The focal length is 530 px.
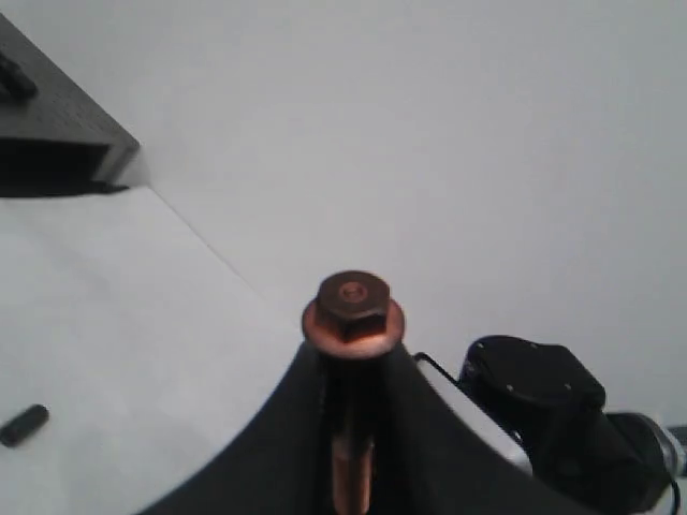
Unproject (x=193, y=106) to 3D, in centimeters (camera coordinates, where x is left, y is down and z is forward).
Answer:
(24.6, -20.9, 86.9)

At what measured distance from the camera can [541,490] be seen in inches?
2.52

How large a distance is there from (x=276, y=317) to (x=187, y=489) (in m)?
0.808

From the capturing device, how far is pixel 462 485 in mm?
65

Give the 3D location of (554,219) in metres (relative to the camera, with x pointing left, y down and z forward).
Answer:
(-0.279, -0.020, 0.707)

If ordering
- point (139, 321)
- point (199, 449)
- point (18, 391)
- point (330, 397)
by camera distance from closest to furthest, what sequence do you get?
point (330, 397) < point (18, 391) < point (199, 449) < point (139, 321)

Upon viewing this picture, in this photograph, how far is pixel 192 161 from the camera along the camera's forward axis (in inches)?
34.76

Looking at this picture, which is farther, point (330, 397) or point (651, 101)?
point (651, 101)

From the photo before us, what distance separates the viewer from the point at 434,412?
0.084 meters

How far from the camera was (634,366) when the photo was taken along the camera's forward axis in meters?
0.696

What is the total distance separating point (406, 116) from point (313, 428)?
28.13 inches

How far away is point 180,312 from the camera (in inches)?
27.85

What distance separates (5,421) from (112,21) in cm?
70.1

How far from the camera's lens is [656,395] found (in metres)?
0.690

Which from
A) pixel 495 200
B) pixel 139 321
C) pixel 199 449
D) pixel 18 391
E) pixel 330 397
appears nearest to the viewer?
pixel 330 397

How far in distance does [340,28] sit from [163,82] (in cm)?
31.4

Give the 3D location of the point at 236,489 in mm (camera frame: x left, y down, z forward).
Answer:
(13, 31, 64)

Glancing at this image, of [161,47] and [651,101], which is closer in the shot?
[651,101]

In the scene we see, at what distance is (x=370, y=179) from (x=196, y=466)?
44.8 cm

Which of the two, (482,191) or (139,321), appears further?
(482,191)

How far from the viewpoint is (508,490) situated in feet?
0.209

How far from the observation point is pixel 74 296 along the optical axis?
1.953 ft

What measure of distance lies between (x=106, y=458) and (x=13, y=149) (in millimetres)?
406
